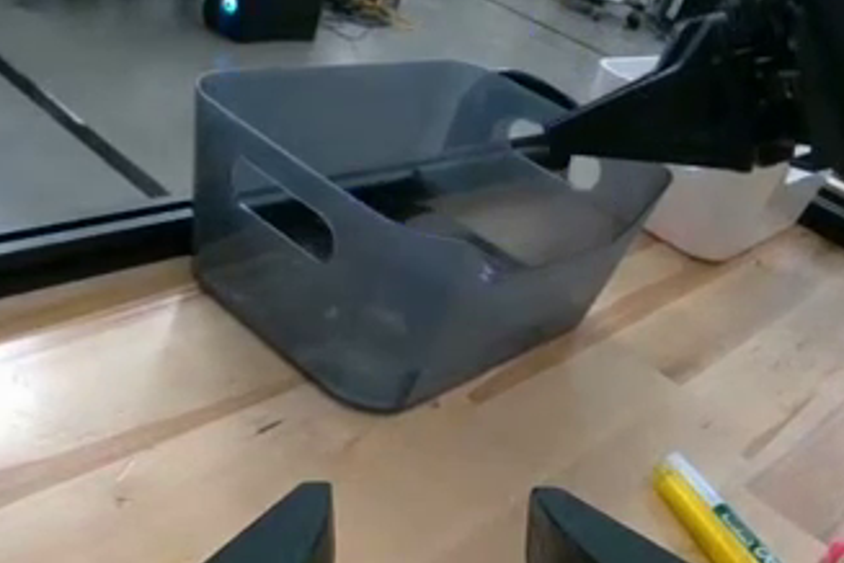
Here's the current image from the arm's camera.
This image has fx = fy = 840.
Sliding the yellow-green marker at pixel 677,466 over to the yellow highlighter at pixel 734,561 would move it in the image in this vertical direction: down.
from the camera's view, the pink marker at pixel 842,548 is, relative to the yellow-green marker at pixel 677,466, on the right.
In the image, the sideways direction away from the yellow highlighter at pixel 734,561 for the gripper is left.
